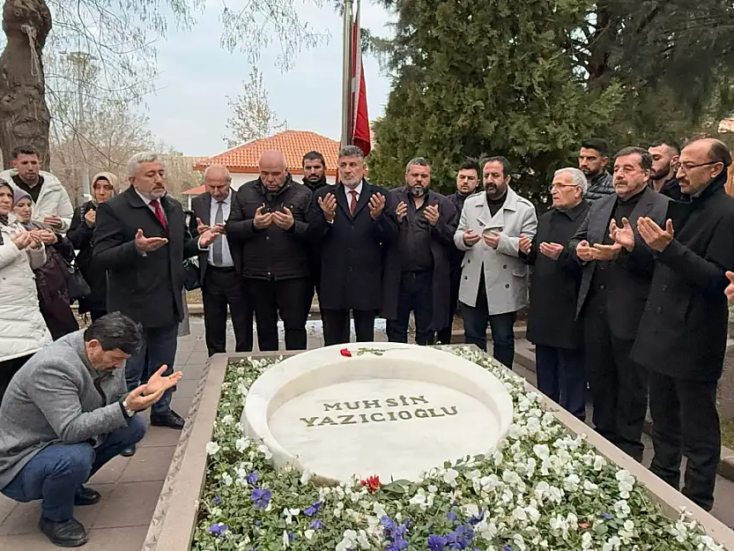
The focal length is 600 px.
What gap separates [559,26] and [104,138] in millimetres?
17775

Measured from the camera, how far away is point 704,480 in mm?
2901

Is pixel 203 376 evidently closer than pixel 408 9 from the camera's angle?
Yes

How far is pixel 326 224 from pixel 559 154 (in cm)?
343

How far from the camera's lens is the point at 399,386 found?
11.4 ft

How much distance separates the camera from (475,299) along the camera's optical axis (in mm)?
4595

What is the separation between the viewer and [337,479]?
8.06 ft

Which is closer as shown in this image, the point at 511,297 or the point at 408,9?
the point at 511,297

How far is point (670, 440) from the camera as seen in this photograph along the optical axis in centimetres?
314

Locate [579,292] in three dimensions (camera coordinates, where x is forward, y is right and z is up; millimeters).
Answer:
(3916, 1384, -109)

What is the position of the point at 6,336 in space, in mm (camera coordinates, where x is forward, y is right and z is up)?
(3631, -2158, -364)

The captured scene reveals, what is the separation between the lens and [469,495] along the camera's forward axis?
2.35 meters

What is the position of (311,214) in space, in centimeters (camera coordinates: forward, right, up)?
(457, -42, 46)

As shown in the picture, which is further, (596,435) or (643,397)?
(643,397)

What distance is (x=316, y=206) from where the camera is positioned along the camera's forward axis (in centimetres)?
454

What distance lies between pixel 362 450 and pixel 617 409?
71.8 inches

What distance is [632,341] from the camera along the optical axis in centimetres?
342

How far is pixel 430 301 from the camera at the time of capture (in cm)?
506

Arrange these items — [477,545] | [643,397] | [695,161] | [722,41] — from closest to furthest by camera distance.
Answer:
1. [477,545]
2. [695,161]
3. [643,397]
4. [722,41]

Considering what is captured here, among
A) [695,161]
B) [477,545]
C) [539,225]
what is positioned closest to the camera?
[477,545]

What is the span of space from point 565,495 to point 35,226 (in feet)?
12.0

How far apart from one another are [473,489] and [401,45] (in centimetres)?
676

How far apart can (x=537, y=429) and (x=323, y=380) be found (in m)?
1.22
